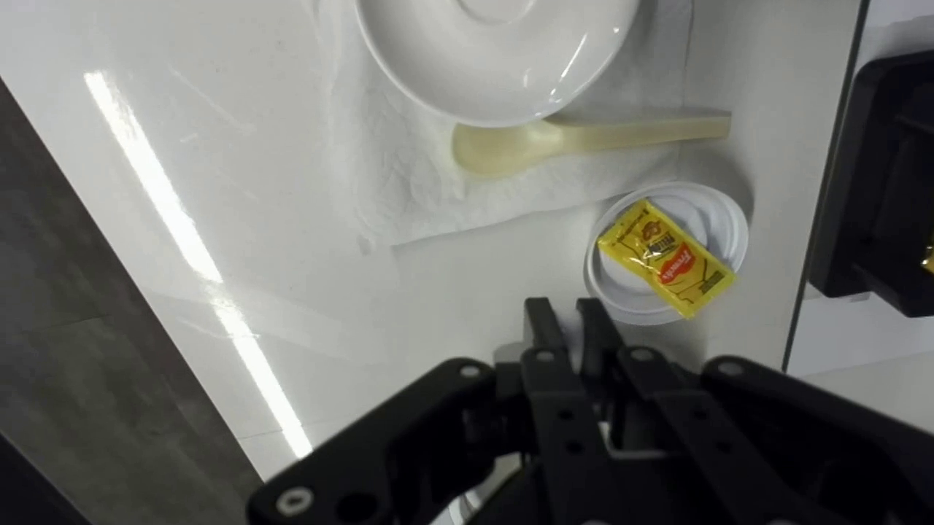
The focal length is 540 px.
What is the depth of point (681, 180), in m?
0.286
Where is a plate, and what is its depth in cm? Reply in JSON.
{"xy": [494, 59], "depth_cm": 23.8}
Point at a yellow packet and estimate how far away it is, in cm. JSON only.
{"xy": [643, 241], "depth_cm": 29.9}
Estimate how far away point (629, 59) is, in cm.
25.1
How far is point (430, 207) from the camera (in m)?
0.274
